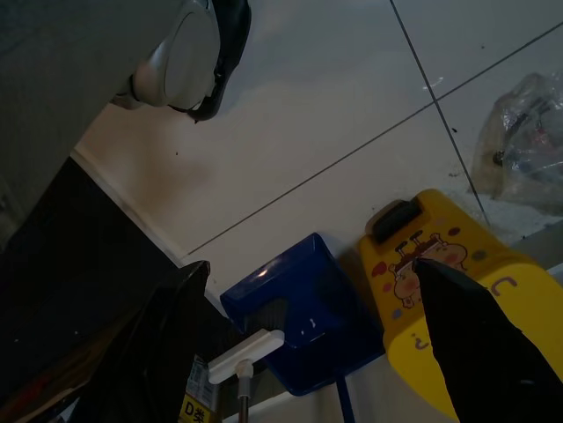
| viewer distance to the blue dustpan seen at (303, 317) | 799 millimetres |
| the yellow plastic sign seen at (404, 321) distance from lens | 475 millimetres |
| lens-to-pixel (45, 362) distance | 871 millimetres |
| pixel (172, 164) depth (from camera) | 666 millimetres |
